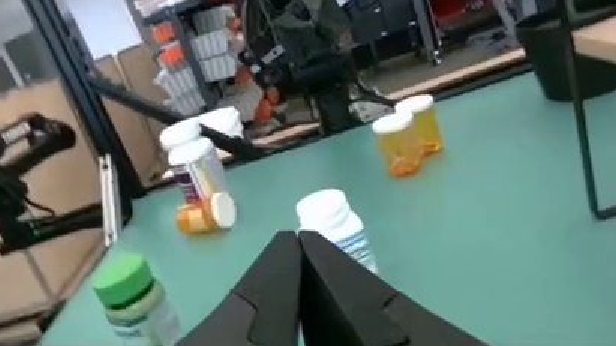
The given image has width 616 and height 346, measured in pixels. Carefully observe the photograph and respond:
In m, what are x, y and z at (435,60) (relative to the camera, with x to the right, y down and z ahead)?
(0.925, -0.833, 3.712)

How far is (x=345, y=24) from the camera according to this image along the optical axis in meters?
0.569

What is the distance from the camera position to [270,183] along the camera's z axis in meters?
0.675

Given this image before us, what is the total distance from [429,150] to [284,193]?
18.4 cm

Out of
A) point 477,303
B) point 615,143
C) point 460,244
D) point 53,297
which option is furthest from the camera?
point 53,297

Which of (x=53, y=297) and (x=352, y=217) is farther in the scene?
(x=53, y=297)

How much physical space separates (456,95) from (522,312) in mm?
473

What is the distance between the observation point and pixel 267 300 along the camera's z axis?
71 mm

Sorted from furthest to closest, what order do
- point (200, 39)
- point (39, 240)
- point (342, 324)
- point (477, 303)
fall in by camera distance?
point (200, 39) > point (39, 240) > point (477, 303) > point (342, 324)

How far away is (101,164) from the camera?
2.444 feet

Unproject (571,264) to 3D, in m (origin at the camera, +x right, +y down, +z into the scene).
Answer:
(0.181, 0.063, 0.360)

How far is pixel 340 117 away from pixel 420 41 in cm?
330.7

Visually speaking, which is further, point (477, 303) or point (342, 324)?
point (477, 303)

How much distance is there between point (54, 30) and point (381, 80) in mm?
3165

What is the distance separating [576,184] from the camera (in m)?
0.446

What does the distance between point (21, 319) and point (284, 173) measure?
7.424 ft

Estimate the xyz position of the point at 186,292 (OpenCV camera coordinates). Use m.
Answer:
(-0.124, 0.121, 0.482)

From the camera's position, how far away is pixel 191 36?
2687 millimetres

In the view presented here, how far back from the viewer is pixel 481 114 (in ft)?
2.150

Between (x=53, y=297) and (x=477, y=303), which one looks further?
(x=53, y=297)

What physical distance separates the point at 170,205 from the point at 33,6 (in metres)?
0.355

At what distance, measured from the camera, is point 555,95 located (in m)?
0.619

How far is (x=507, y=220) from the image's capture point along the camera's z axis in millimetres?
428
